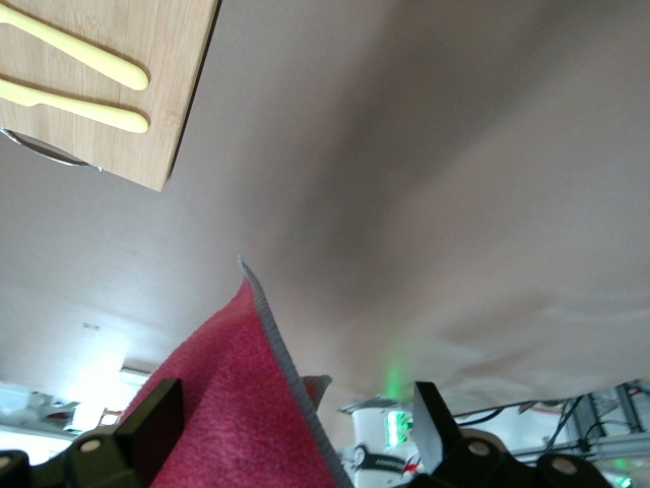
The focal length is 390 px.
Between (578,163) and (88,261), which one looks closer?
(578,163)

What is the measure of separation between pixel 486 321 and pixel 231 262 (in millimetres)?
398

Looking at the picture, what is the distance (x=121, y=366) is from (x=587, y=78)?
42.11 inches

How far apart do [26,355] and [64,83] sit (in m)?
0.92

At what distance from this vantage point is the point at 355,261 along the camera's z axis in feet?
1.71

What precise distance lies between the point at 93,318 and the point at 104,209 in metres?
0.37

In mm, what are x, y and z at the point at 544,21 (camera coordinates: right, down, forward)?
(154, -158, 275)

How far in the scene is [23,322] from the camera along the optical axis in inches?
32.10

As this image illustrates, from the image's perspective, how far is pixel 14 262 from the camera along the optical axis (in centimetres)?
61.9

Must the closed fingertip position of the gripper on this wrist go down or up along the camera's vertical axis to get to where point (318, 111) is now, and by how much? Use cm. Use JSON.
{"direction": "up", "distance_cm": 18.0}

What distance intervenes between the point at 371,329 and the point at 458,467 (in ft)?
1.91

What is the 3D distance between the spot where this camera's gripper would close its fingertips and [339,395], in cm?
86.1

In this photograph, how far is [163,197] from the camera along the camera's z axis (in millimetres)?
462

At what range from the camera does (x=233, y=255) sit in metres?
0.54

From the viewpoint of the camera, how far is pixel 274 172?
1.350 ft

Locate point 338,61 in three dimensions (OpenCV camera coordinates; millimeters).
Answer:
(9, -147, 313)

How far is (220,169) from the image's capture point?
0.42 meters

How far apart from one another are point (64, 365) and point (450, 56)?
45.25 inches

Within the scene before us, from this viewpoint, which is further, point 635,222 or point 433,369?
point 433,369

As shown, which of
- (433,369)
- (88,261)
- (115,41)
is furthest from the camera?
(433,369)

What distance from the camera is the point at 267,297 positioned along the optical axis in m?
0.62

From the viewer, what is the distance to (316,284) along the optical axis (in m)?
0.57

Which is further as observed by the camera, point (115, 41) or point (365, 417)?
point (365, 417)

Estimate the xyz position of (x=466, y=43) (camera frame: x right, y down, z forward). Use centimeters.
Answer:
(10.4, -15.2, 29.2)

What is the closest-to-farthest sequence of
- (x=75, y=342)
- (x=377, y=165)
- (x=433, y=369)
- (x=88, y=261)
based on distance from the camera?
(x=377, y=165)
(x=88, y=261)
(x=433, y=369)
(x=75, y=342)

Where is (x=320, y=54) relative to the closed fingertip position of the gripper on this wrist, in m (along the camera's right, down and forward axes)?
(0.005, -0.211, 0.147)

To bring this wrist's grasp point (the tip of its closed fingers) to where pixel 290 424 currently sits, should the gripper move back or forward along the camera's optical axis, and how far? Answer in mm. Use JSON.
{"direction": "back", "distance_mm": 26}
